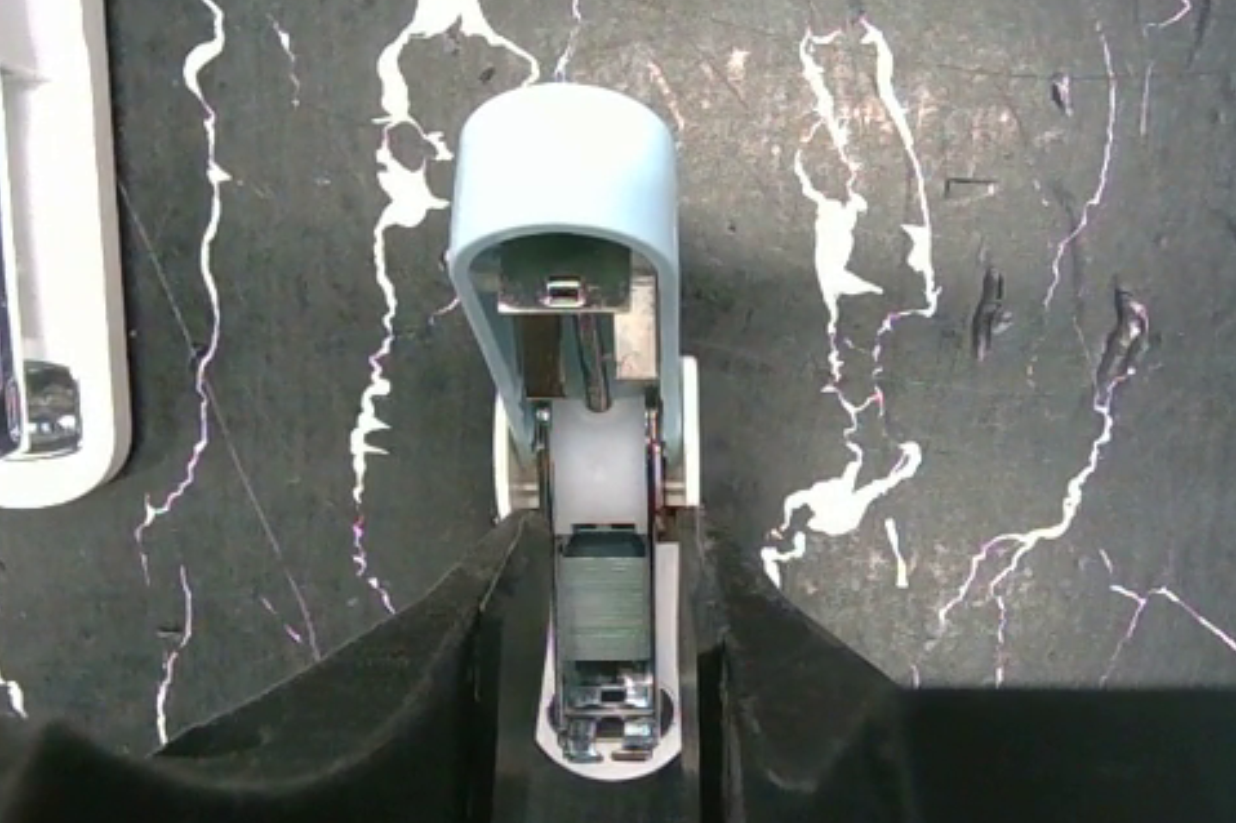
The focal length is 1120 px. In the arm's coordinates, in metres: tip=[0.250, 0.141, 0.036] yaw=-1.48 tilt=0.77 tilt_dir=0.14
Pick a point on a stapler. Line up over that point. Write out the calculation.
Stapler: pixel (568, 161)
Going straight down, the gripper lands at: (617, 505)
Offset right in the picture ≈ 0.000 m
Offset up in the picture ≈ 0.044 m
Picture right, in the arm's axes = (cos(yaw), sin(yaw)) = (cos(-1.48), sin(-1.48)) = (0.091, -0.996)
Picture up, in the arm's axes = (-sin(yaw), cos(yaw)) = (0.996, 0.091)
Move = offset right × picture right + offset up × picture up = 0.000 × (0.091, -0.996) + 0.044 × (0.996, 0.091) = (0.044, 0.004) m
Goal = tip + move = (0.250, 0.141) + (0.044, 0.004) = (0.294, 0.145) m
Distance to move = √(0.044² + 0.004²) = 0.044 m
Lined up already (within 0.02 m)? 0.044 ≥ 0.02, so no
